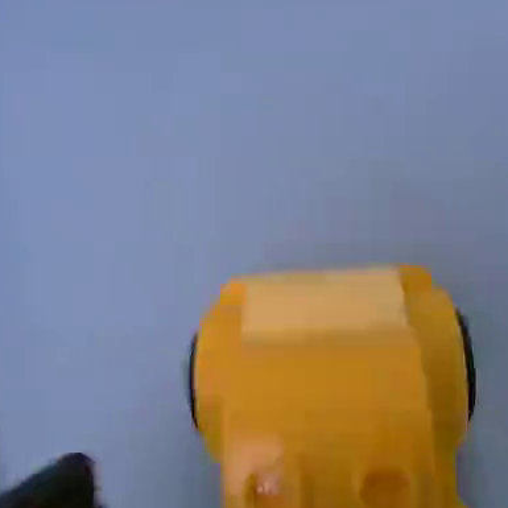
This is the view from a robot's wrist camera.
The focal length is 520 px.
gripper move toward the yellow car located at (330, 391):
left 0.0 cm, up 2.3 cm, back 0.4 cm
